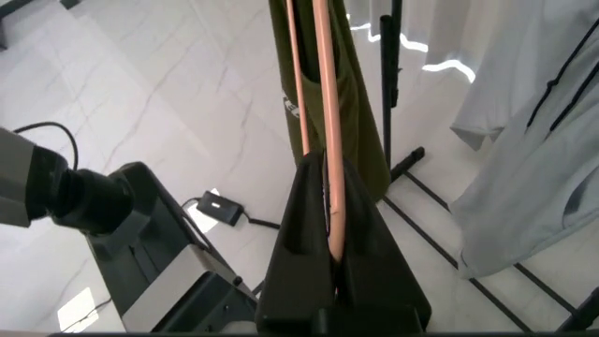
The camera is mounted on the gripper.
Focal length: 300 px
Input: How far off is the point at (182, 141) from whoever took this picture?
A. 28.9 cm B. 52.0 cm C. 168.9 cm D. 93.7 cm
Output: C
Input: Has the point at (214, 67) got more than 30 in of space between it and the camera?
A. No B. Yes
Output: B
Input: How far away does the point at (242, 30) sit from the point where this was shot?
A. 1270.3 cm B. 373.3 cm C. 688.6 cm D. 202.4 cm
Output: D
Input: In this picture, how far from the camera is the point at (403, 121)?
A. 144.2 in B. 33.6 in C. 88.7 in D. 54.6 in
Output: D
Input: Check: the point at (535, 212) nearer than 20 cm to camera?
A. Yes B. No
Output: B
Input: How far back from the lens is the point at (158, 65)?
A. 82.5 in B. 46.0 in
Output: A
